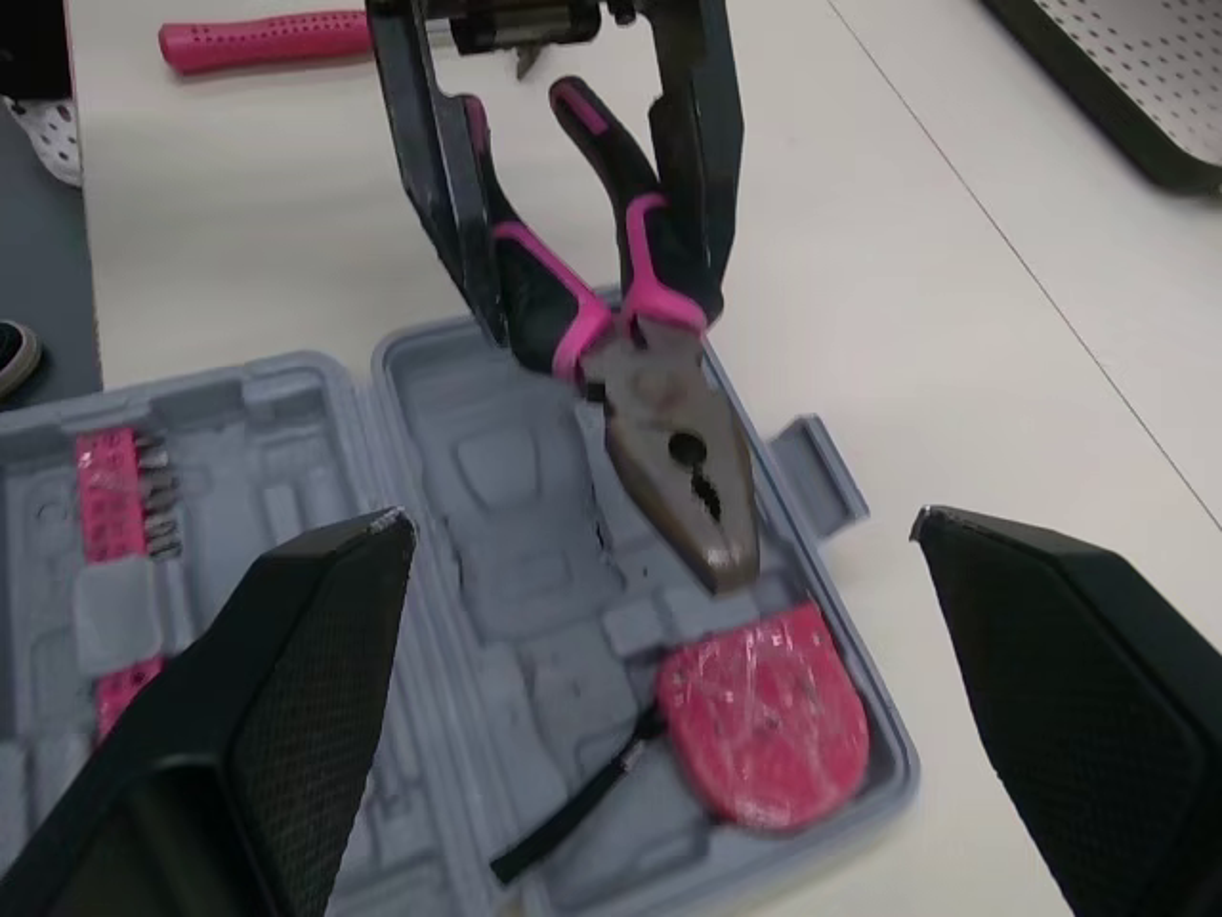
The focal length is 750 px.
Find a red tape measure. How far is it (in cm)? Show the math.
Pixel: (762, 719)
Opposite edges: (679, 763), (855, 690)
Span in pixels = sqrt((855 - 679)**2 + (763 - 690)**2) = 191 px
Real span ~ 5.8 cm
Depth = focal length * real span / span in pixels = 750 * 5.8 / 191 = 22.8 cm
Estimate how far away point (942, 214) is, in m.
0.362
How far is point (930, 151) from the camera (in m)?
0.384
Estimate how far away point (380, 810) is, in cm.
19.6
